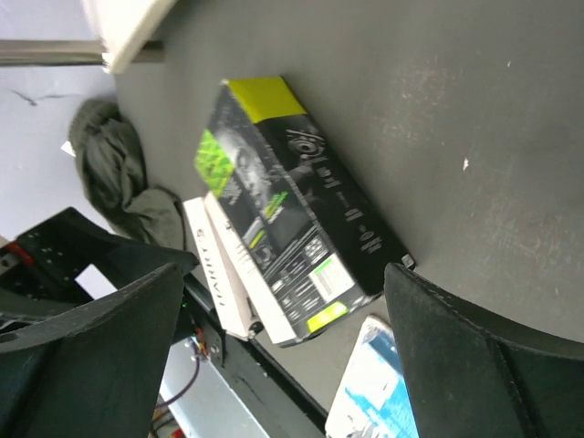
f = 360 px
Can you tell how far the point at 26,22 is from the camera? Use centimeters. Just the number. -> 53.9
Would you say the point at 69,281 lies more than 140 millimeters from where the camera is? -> Yes.
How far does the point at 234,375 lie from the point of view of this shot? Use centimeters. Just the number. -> 54.7
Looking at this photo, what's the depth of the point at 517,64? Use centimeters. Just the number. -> 16.3
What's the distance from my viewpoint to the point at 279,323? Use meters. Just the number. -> 0.331
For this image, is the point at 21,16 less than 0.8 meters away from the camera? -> Yes.
